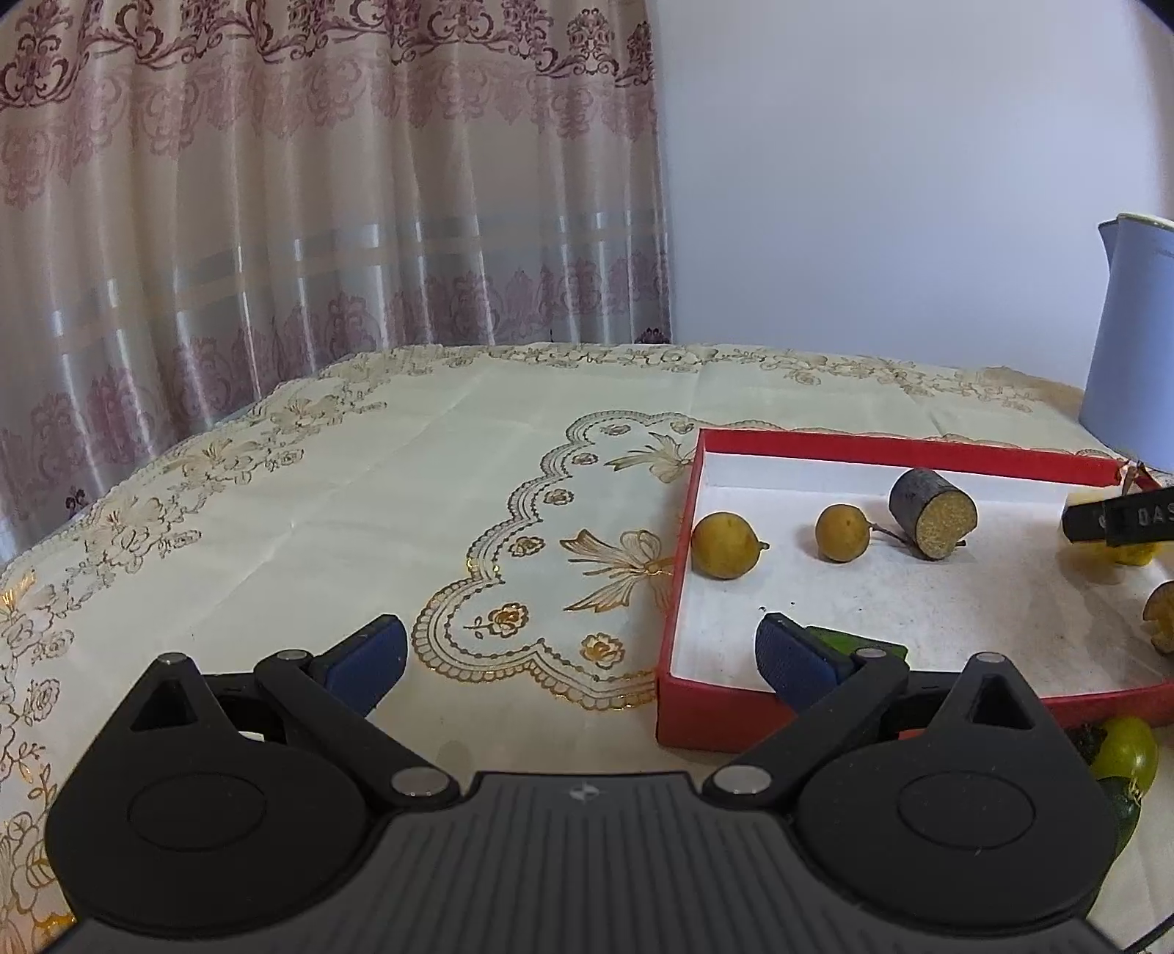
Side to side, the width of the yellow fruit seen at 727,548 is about 3.1cm.
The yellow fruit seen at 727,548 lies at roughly 22.5cm from the camera.
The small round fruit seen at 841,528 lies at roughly 23.0cm from the camera.
